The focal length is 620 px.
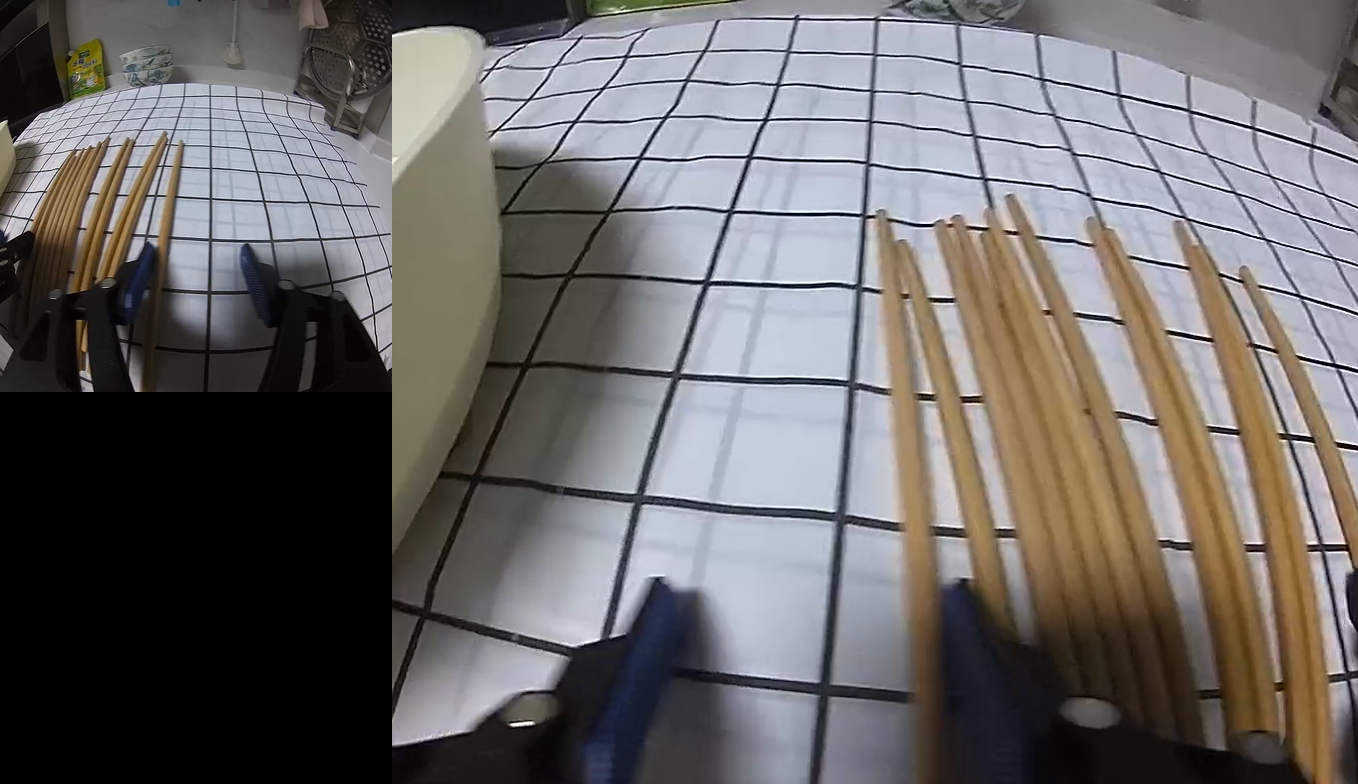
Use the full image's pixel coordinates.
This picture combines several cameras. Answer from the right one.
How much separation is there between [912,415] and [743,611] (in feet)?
0.209

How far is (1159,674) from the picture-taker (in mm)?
116

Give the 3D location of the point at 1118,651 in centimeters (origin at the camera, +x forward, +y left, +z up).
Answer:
(11.9, -5.4, -5.5)

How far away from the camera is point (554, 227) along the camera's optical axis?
0.200 metres

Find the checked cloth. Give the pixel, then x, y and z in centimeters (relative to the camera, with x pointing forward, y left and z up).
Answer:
(711, 367), at (16.3, 4.4, 0.7)

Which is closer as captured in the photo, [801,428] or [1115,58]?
[801,428]

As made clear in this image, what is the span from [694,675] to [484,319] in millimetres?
106

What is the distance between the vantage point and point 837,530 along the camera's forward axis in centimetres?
13.5

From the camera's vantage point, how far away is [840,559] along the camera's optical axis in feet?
0.427

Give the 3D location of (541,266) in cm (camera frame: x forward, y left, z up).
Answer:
(18.6, 11.2, 4.5)

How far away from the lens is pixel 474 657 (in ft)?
0.340

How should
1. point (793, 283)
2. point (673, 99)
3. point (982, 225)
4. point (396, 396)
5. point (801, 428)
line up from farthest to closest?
point (673, 99) > point (982, 225) > point (793, 283) > point (801, 428) > point (396, 396)

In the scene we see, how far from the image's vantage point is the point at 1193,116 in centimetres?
30.8

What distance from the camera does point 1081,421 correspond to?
0.157 metres

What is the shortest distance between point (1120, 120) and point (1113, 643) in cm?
28.3

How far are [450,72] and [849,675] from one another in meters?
0.220

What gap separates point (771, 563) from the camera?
5.05 inches

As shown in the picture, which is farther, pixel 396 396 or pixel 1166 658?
pixel 1166 658
